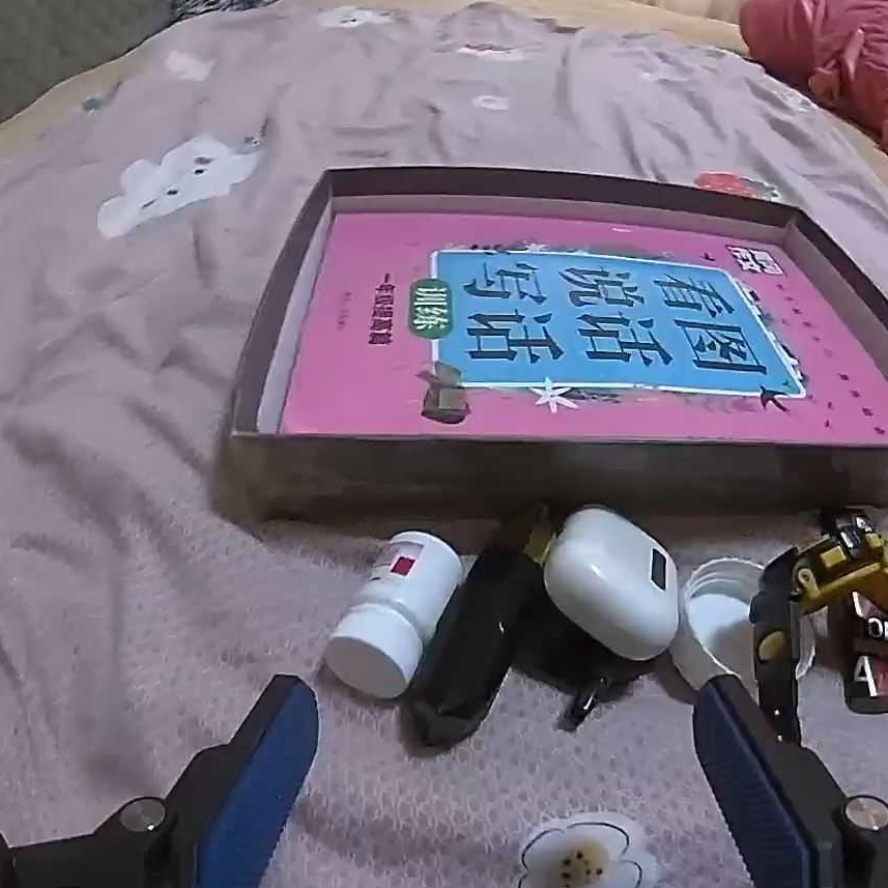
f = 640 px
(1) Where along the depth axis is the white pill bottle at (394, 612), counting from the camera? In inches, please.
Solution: 6.7 in
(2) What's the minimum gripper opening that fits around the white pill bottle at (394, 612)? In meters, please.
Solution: 0.024 m
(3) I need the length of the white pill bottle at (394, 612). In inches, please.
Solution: 2.0 in
